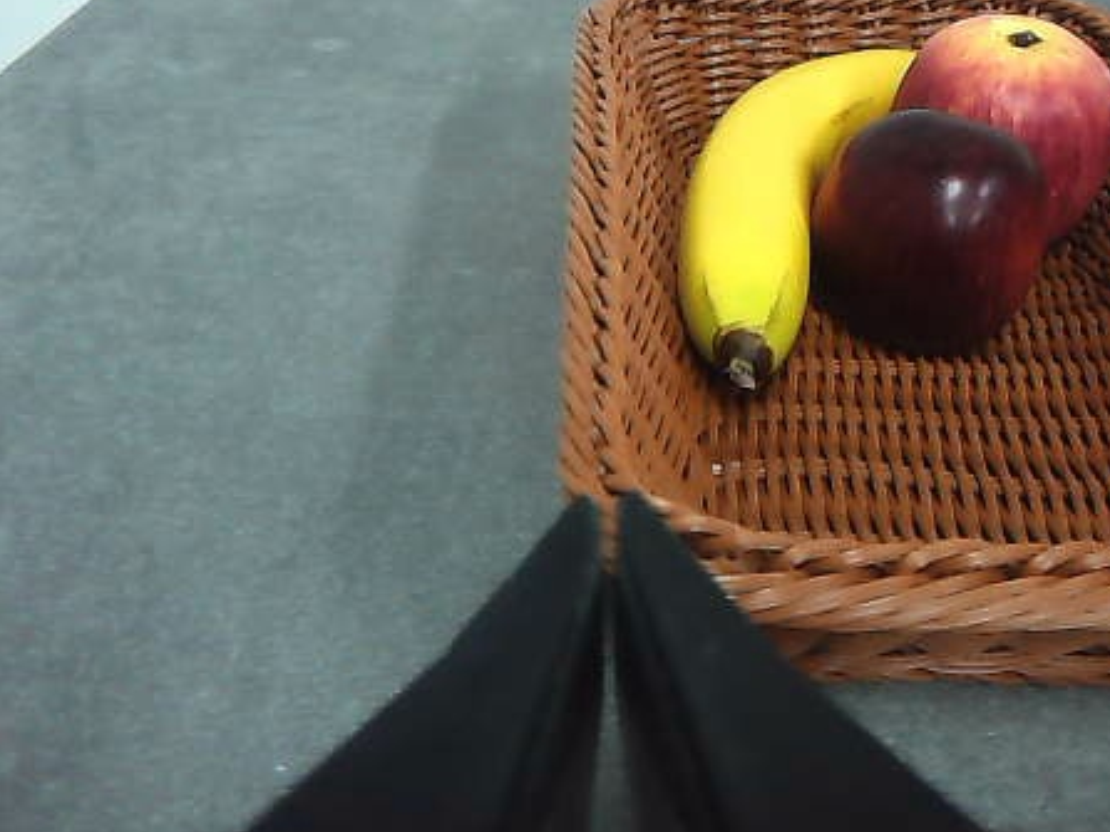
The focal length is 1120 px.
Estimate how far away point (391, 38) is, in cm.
54.8
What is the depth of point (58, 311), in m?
0.351
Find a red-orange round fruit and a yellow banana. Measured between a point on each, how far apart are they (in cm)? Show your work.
Red-orange round fruit: pixel (1021, 103), depth ≈ 33.2 cm
Yellow banana: pixel (773, 202), depth ≈ 31.8 cm
Difference in the image plane ≈ 8.1 cm
Depth difference = 33.2 − 31.8 = 1.4 cm
Distance = √(difference in the image plane² + depth difference²) = √(8.1² + 1.4²) = 8.2 cm
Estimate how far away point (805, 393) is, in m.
0.310
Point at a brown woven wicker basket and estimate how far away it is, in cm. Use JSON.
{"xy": [964, 428], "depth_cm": 30.0}
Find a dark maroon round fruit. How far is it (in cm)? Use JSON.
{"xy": [929, 227], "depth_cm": 29.8}
